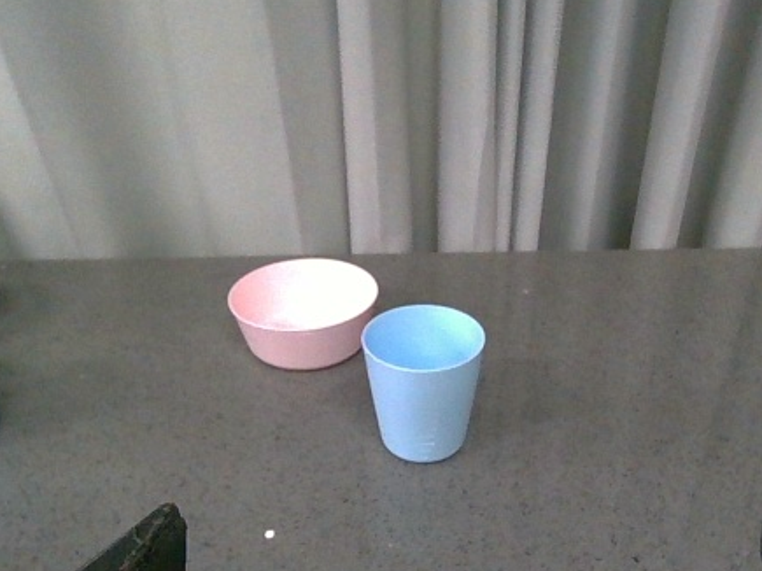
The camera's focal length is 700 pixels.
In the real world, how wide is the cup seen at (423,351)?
Probably around 6.4 cm.
